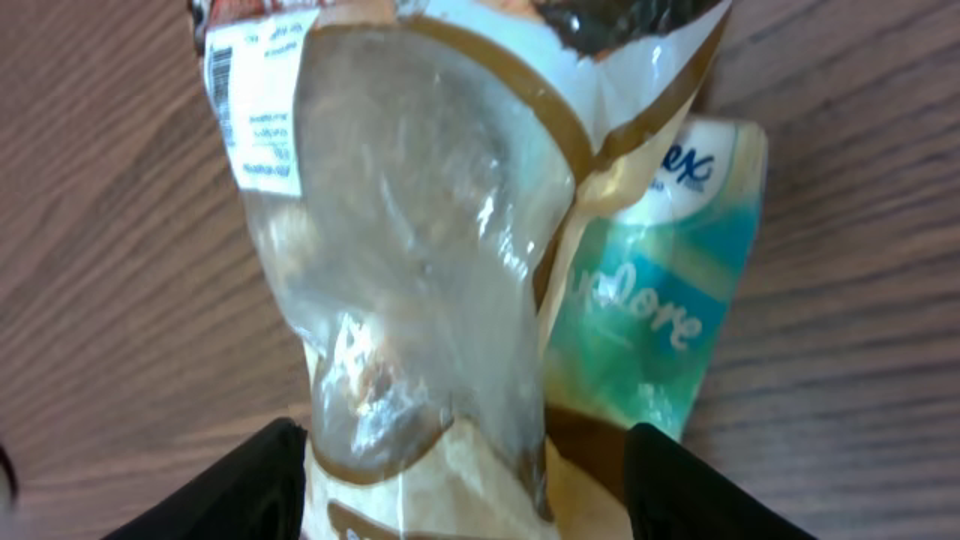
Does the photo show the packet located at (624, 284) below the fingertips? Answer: No
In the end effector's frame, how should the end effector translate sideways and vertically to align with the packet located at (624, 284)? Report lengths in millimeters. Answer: Right: 30 millimeters and up: 27 millimeters
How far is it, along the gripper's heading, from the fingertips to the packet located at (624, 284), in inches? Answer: 0.7 inches
